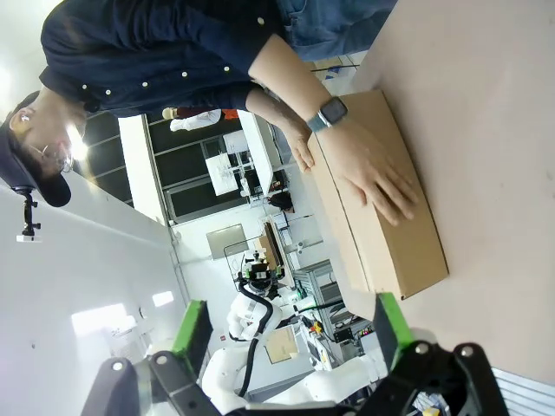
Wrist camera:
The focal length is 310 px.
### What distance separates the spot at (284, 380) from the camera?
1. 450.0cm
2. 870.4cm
1. 450.0cm

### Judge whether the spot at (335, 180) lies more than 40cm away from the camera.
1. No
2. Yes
2. Yes

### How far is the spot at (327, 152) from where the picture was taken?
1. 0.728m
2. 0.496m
2. 0.496m

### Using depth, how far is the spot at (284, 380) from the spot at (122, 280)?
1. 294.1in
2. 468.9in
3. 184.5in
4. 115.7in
4. 115.7in

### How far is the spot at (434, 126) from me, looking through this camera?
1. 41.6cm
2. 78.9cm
1. 41.6cm

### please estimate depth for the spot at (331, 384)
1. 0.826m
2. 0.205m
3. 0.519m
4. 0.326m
1. 0.826m

